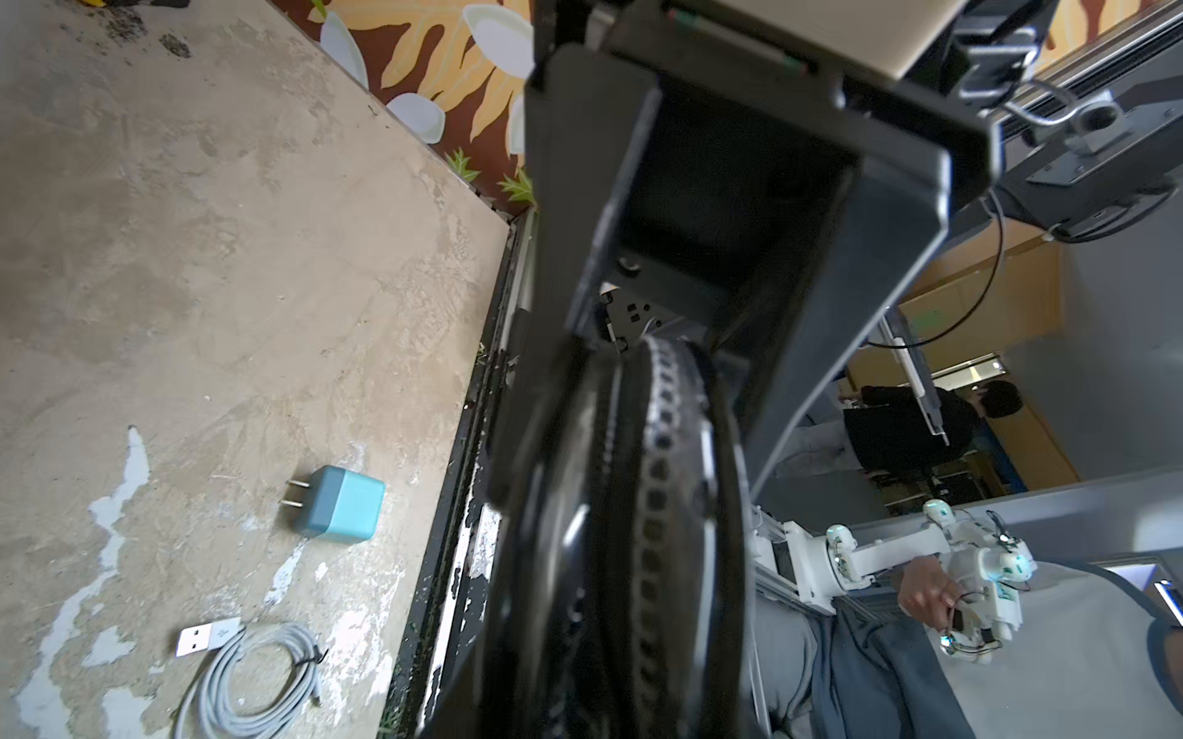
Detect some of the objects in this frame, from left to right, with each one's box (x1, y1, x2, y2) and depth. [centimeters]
white USB cable: [173, 622, 324, 739]; 22.5 cm
blue charger plug: [282, 466, 386, 543]; 28.5 cm

